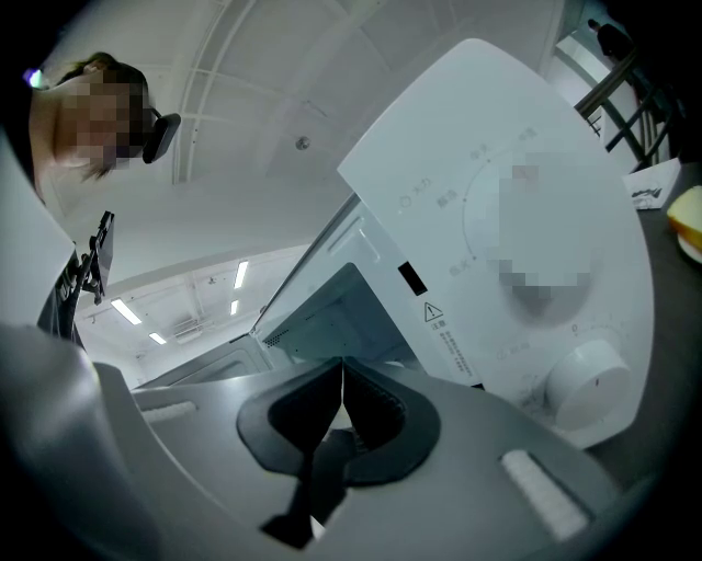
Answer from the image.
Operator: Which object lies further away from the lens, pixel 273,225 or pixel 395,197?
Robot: Pixel 273,225
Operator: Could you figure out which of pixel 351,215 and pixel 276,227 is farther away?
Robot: Pixel 276,227
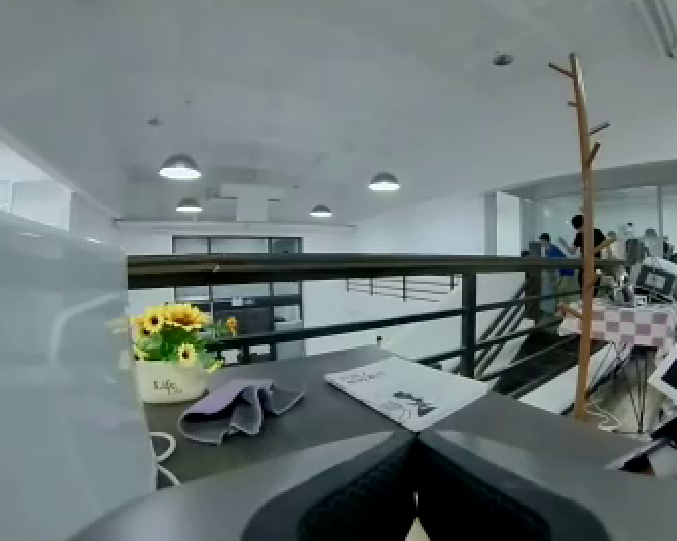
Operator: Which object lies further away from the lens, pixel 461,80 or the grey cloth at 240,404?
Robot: Pixel 461,80
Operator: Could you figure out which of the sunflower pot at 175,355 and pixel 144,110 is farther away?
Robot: Pixel 144,110
